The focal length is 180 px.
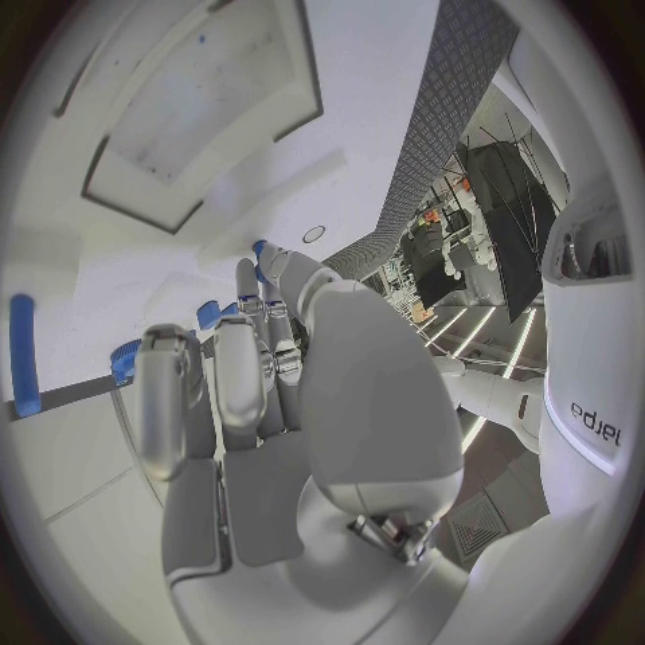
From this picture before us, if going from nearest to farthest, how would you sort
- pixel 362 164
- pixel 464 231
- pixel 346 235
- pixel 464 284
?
pixel 362 164
pixel 346 235
pixel 464 231
pixel 464 284

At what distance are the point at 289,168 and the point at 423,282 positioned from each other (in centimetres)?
301.5

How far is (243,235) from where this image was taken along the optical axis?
0.342 ft

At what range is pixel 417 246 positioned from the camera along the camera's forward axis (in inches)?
66.59

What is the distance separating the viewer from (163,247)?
7.0 cm

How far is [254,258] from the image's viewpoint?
0.136m

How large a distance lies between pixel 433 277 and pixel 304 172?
3.095 meters

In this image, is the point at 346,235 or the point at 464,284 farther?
the point at 464,284

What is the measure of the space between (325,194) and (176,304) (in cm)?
13.3

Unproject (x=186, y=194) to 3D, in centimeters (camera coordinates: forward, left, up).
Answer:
(5.0, 4.8, 3.8)

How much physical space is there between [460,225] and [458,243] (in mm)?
223

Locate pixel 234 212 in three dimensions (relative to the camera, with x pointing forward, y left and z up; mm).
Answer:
(82, 43, 45)

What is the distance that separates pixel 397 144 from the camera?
8.6 centimetres

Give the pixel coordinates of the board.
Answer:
(161, 81)

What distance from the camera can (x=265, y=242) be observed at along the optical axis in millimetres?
117

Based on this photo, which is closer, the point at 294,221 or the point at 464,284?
the point at 294,221

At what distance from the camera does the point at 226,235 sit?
0.308 ft

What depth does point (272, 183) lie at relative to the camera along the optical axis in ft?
0.255
